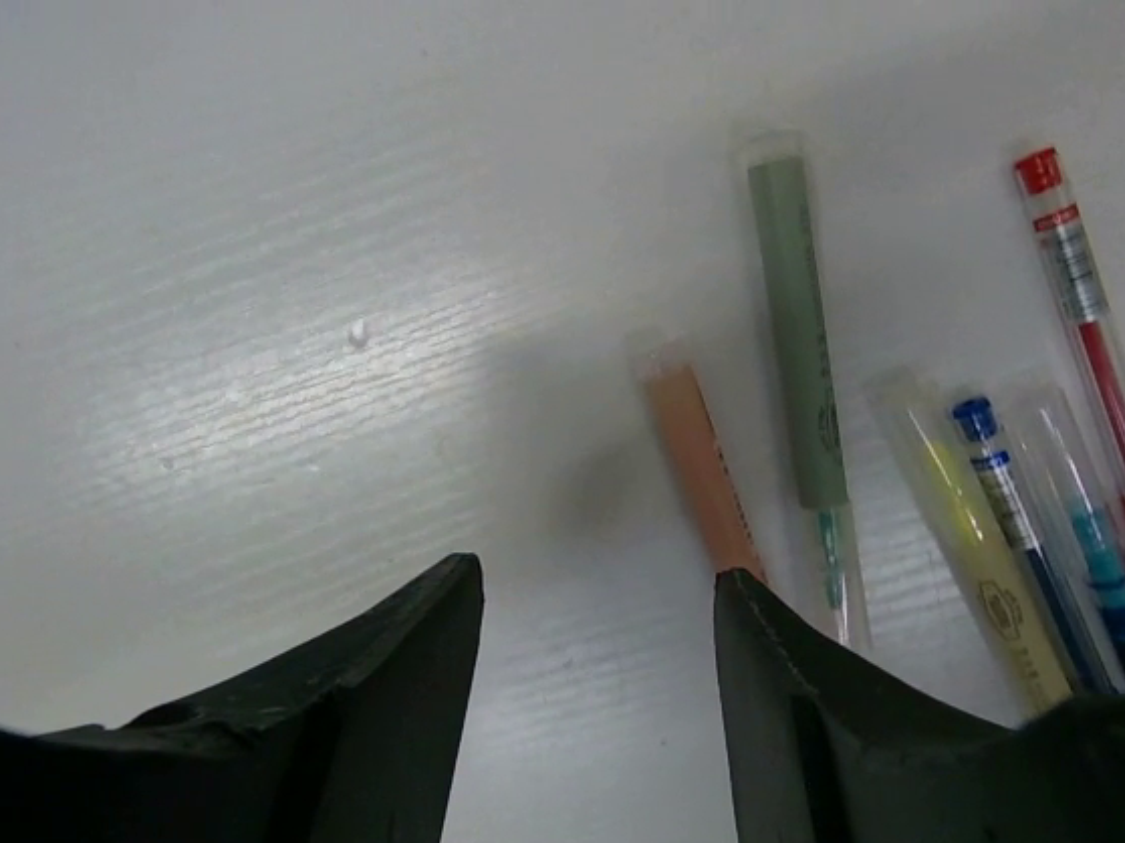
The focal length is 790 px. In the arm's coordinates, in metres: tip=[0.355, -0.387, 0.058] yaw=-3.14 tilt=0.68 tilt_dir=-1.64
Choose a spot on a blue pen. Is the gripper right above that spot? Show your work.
Blue pen: pixel (984, 442)
Spot straight below the gripper: (590, 529)
Error right in the image ≈ 0.089 m
Error up in the image ≈ 0.022 m
Image right, in the arm's axes = (cos(yaw), sin(yaw)) = (cos(-3.14), sin(-3.14)) = (-1.000, -0.002)
Image up, in the arm's axes = (-sin(yaw), cos(yaw)) = (0.002, -1.000)
Move = error right × image right + error up × image up = 0.089 × (-1.000, -0.002) + 0.022 × (0.002, -1.000) = (-0.089, -0.022) m
Goal = tip + move = (0.355, -0.387) + (-0.089, -0.022) = (0.266, -0.409) m
Length of the move = √((-0.089)² + (-0.022)²) = 0.092 m
Lined up (within 0.02 m)? 0.092 ≥ 0.02, so no
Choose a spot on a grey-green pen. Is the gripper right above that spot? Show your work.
Grey-green pen: pixel (775, 162)
Spot straight below the gripper: (590, 529)
Error right in the image ≈ 0.038 m
Error up in the image ≈ 0.081 m
Image right, in the arm's axes = (cos(yaw), sin(yaw)) = (cos(-3.14), sin(-3.14)) = (-1.000, -0.002)
Image up, in the arm's axes = (-sin(yaw), cos(yaw)) = (0.002, -1.000)
Move = error right × image right + error up × image up = 0.038 × (-1.000, -0.002) + 0.081 × (0.002, -1.000) = (-0.038, -0.081) m
Goal = tip + move = (0.355, -0.387) + (-0.038, -0.081) = (0.317, -0.468) m
Length of the move = √((-0.038)² + (-0.081)²) = 0.089 m
Lined up (within 0.02 m)? 0.089 ≥ 0.02, so no
